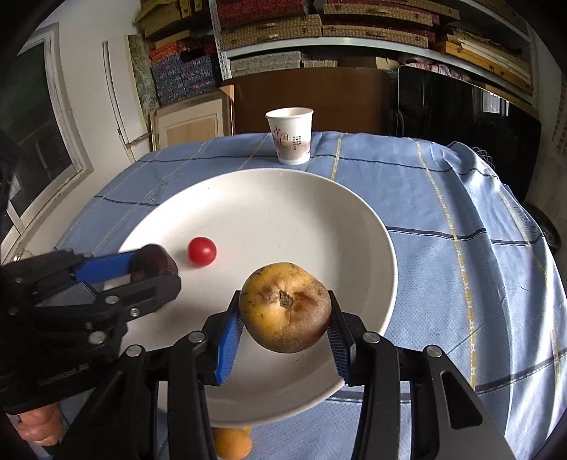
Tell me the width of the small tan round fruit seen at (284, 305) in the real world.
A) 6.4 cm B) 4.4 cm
B
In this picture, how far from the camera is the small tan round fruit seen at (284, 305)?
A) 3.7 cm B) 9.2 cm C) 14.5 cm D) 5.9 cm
B
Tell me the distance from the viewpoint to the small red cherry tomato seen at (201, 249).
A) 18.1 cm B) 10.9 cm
A
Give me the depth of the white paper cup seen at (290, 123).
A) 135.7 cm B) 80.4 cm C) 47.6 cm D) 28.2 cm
D
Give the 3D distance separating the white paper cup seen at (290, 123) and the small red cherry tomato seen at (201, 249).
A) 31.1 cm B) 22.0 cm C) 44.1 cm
B
